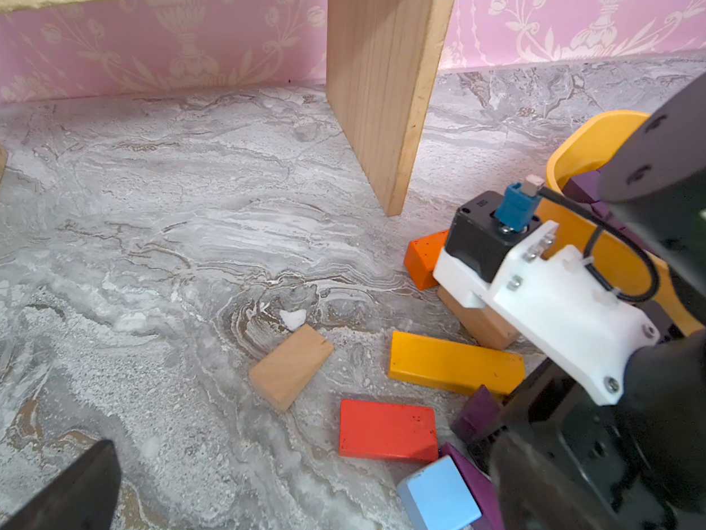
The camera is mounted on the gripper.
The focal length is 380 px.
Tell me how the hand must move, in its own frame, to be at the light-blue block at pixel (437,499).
right 7.0 centimeters, down 12.2 centimeters, forward 6.1 centimeters
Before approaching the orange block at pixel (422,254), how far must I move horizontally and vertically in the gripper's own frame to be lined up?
right 9.1 centimeters, down 5.9 centimeters
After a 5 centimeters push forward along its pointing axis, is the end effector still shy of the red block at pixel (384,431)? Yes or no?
yes
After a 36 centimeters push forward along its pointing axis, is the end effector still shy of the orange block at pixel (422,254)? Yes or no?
no
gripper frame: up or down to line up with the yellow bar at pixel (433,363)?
down
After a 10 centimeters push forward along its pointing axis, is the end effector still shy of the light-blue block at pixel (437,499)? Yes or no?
no
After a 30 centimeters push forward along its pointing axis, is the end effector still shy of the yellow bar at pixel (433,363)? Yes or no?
no
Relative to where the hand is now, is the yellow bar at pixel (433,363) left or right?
right
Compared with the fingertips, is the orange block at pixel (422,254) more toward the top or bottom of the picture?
top
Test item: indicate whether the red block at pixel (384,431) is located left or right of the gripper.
right
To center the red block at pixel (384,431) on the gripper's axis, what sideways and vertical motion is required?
right 4.9 centimeters, down 12.1 centimeters
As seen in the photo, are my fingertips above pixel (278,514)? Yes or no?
yes
